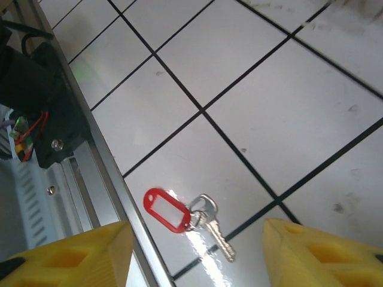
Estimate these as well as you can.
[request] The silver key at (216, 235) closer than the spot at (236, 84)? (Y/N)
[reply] Y.
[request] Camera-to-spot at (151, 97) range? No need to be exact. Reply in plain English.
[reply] It's roughly 24 cm from the lens.
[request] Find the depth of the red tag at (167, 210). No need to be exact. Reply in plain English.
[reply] Roughly 20 cm.
